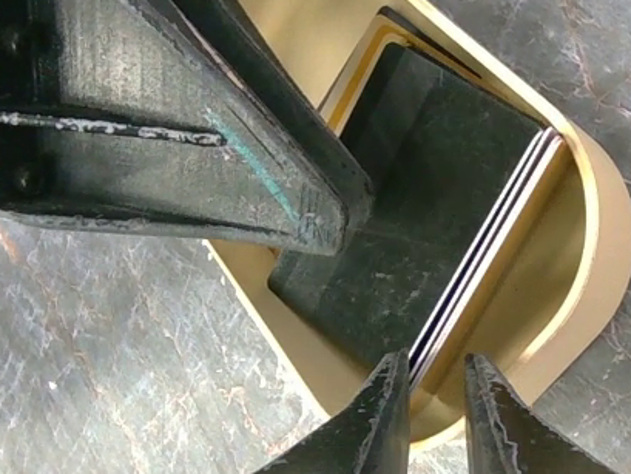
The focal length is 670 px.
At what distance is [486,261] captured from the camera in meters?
0.145

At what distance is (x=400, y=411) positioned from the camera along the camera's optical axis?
4.34 inches

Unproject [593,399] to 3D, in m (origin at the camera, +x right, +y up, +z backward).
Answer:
(0.077, -0.045, -0.173)

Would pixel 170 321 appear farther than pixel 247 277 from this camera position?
Yes

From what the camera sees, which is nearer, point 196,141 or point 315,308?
point 196,141

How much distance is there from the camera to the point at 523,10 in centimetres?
20.6

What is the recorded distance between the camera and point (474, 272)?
0.148 meters

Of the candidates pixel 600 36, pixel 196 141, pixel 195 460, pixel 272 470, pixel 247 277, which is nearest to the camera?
pixel 272 470

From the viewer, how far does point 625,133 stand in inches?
7.00

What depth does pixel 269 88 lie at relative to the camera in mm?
176

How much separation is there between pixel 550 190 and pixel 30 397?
316 mm

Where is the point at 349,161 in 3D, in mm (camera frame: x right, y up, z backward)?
(10, 20, -180)

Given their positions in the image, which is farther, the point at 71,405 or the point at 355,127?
the point at 71,405

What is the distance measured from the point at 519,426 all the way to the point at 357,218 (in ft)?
0.312

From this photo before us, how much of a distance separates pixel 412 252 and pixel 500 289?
3.8cm

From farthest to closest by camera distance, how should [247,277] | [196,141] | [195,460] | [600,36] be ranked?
1. [195,460]
2. [247,277]
3. [600,36]
4. [196,141]

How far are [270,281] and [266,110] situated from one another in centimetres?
7.6

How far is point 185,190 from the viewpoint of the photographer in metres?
0.165

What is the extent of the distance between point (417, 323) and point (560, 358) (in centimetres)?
4.5

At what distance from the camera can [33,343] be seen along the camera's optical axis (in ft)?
1.249

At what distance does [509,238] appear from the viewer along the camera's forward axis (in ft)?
0.478

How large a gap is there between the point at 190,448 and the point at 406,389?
18.6 cm

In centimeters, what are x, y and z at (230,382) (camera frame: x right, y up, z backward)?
(-3.3, -5.8, -27.4)
